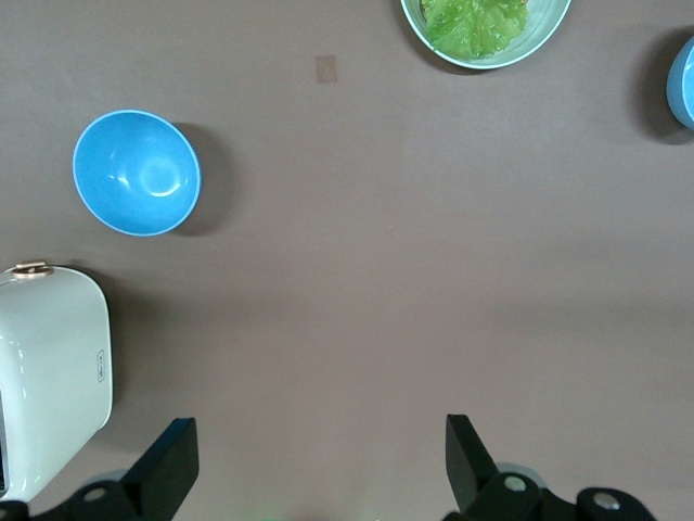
### Guess how far the point at (112, 38) is from the lens. Report lengths in meters. Just the number.
0.470

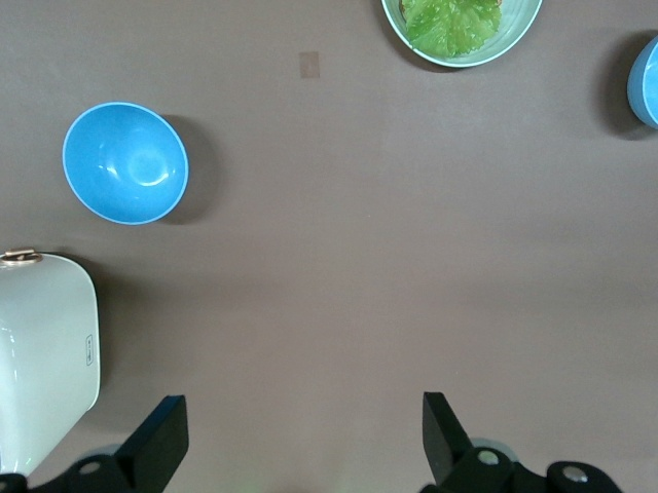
### Guess how far the point at (33, 442) is from the lens. Report lengths in meters. Just the number.
0.423

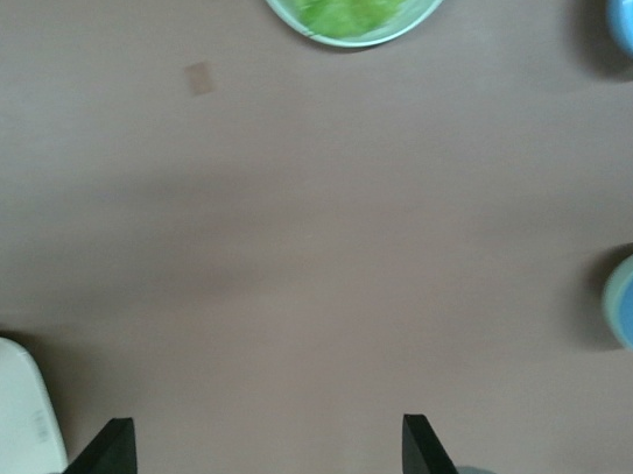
### Guess how far the point at (135, 316) is from the lens. Report lengths in meters. Just the number.
0.534

